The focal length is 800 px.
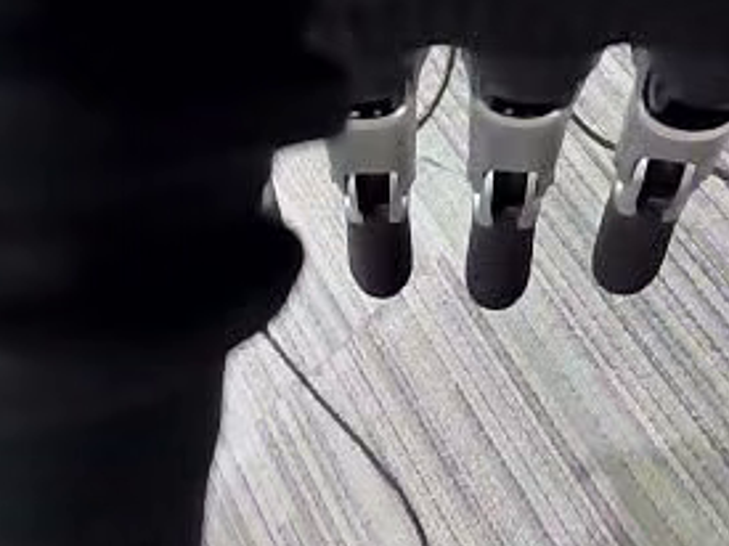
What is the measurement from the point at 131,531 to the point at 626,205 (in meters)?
0.125

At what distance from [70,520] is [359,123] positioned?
0.311 feet

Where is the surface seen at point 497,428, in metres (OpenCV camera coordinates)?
(0.107, 0.123, 0.631)

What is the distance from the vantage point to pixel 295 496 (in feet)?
2.312

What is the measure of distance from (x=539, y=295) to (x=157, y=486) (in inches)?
23.84

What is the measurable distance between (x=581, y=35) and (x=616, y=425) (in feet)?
1.806

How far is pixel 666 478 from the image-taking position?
556 millimetres

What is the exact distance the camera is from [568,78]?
0.389 ft

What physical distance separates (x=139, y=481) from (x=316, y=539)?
2.156 feet

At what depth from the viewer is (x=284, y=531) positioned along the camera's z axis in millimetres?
701

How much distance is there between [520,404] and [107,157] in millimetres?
603

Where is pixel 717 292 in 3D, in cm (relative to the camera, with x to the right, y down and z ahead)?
(25.4, 1.5, 58.4)

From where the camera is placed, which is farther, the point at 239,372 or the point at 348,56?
the point at 239,372

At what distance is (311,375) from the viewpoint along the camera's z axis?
0.734m

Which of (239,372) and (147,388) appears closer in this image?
(147,388)

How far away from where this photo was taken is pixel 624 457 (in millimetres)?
576

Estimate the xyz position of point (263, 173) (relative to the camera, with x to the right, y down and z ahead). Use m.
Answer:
(-0.007, -0.007, 0.061)

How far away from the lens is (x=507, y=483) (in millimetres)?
610

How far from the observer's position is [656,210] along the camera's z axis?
160 mm

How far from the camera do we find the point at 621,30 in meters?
0.080

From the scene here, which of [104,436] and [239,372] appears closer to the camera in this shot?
[104,436]
